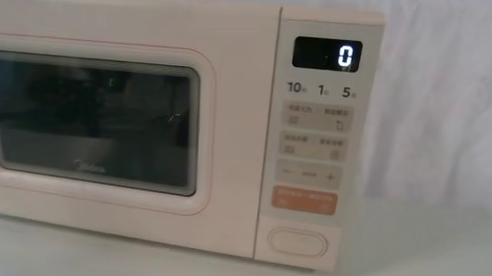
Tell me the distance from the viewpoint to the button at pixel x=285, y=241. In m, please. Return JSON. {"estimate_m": 0.354}
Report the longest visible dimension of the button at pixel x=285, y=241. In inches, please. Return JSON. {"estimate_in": 2.2}
